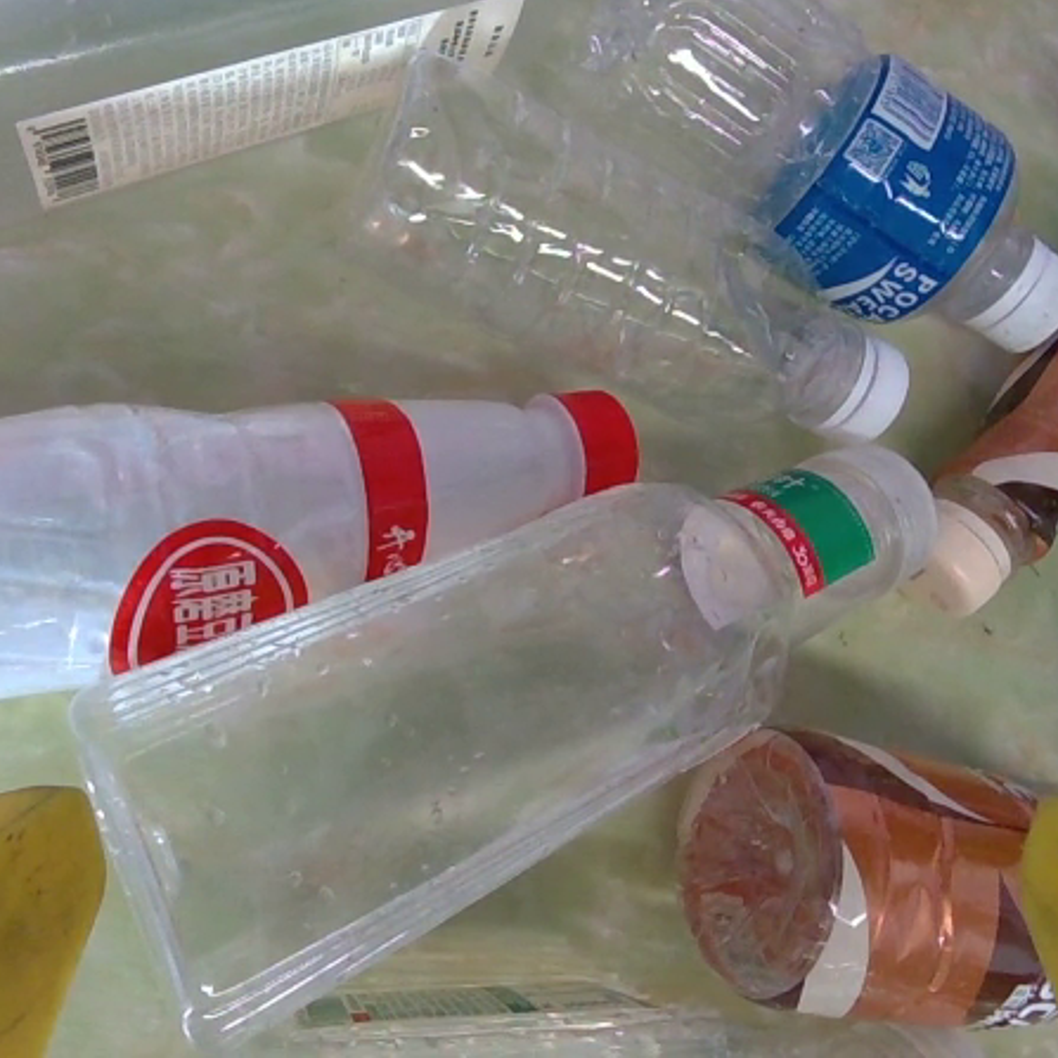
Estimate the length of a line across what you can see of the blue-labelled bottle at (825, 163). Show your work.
Real size ≈ 5.4 cm
Edges: (776, 229), (903, 61)
Size in the image = √((903 - 776)² + (229 - 61)²) = 211 px
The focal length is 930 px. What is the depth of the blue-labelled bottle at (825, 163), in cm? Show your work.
Depth = focal length · real size / size in the image = 930 · 5.4 / 211 = 23.8 cm
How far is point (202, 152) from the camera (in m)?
0.23
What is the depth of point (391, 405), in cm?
20.1
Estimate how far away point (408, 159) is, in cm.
19.9
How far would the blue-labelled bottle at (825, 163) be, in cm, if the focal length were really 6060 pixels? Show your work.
Depth = focal length · real size / size in the image = 6060 · 5.4 / 211 = 155.1 cm
